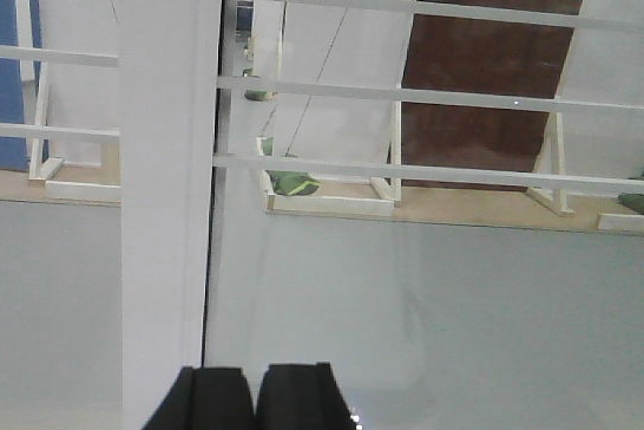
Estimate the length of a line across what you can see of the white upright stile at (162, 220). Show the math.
Real size ~ 7.6 cm
Edge pixels: (122, 220), (208, 220)
Size in the image = 208 - 122 = 86 px
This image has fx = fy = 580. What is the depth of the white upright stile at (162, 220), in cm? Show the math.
Depth = focal length * real size / size in the image = 580 * 7.6 / 86 = 51.3 cm
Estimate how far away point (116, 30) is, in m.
0.462
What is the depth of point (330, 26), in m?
0.469
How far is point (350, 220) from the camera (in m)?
0.538
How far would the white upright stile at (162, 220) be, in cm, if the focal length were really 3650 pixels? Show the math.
Depth = focal length * real size / size in the image = 3650 * 7.6 / 86 = 322.6 cm
